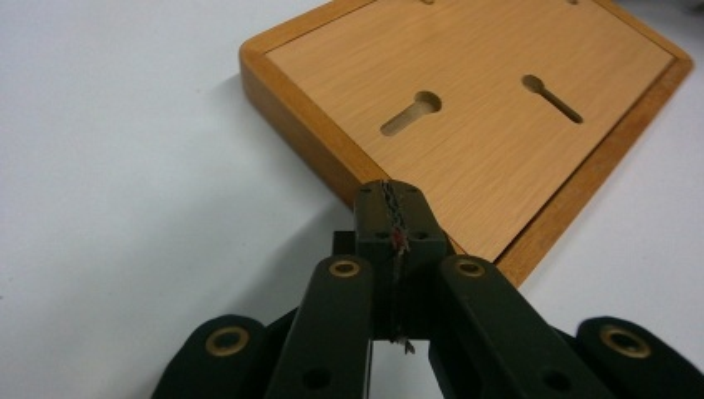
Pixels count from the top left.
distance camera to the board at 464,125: 13 cm
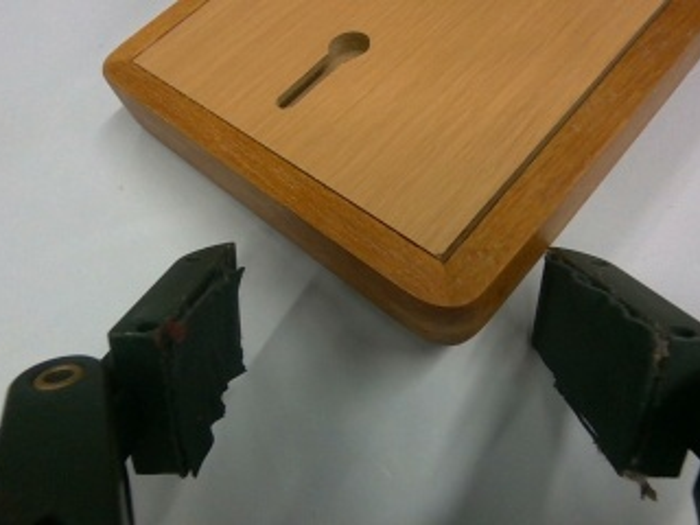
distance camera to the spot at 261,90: 12 cm
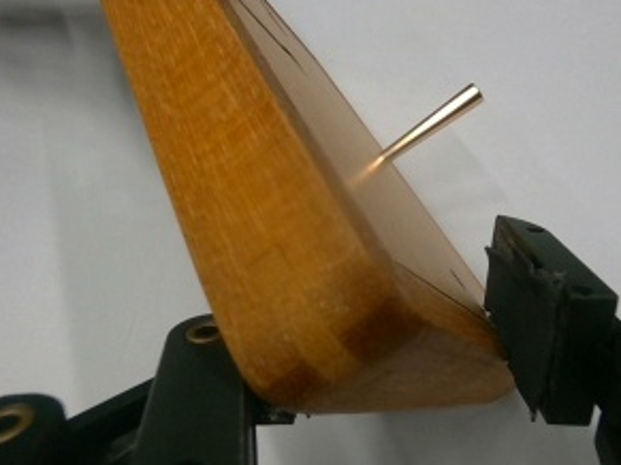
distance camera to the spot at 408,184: 20 cm
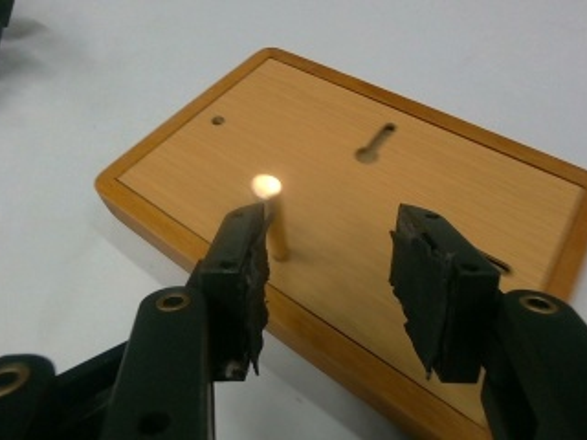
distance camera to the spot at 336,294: 14 cm
